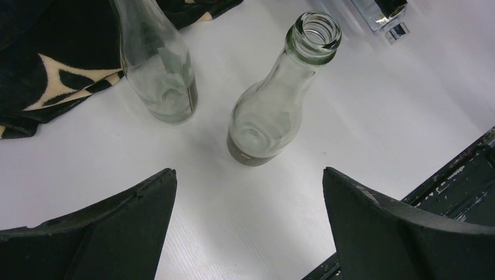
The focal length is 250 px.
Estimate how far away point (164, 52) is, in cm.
25.7
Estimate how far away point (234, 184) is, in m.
0.412
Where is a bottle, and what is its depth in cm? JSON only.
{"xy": [155, 56], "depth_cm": 25.4}
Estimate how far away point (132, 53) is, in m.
0.244
